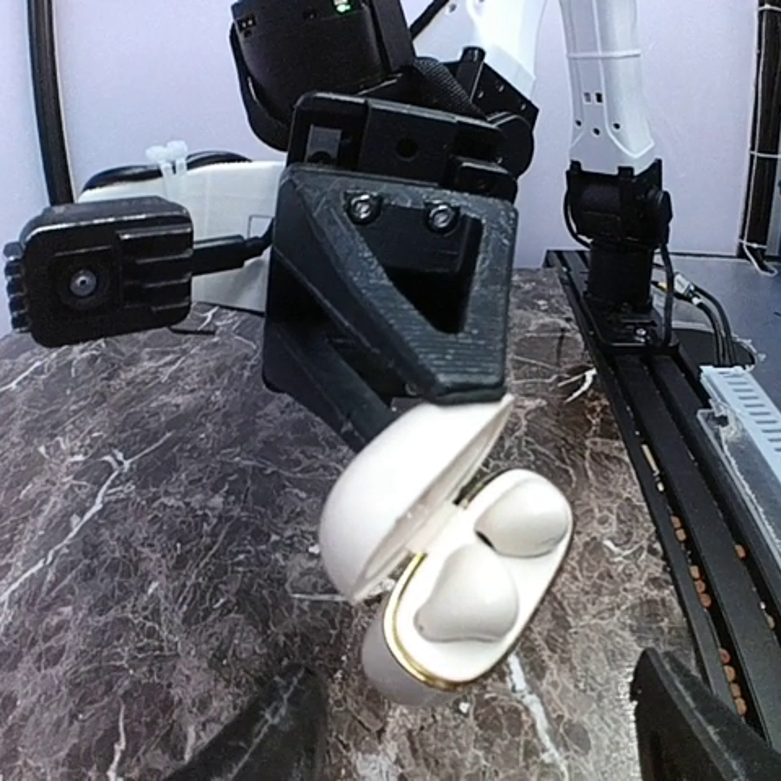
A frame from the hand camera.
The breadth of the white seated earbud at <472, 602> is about 14mm.
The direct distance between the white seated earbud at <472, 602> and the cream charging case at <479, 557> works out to 10mm.
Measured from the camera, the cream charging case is 91mm away.
